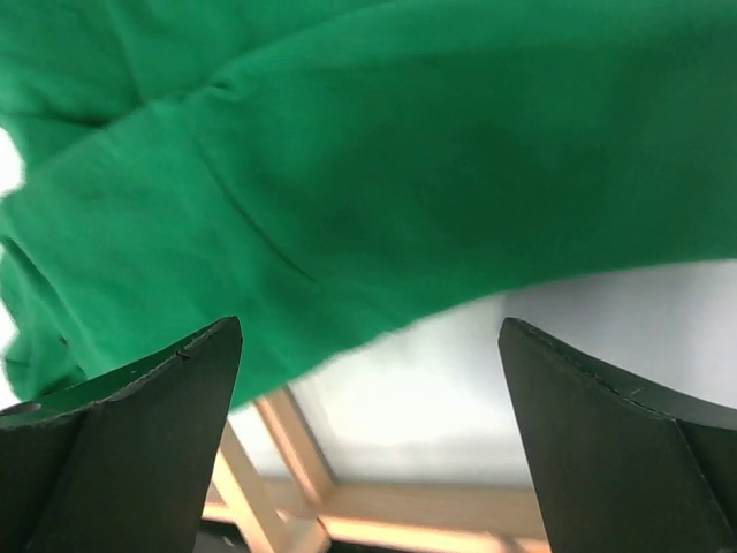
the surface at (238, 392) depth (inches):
6.7
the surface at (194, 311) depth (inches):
6.1
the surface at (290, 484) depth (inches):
9.9
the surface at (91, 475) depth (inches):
2.9
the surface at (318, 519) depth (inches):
8.4
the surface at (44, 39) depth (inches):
6.5
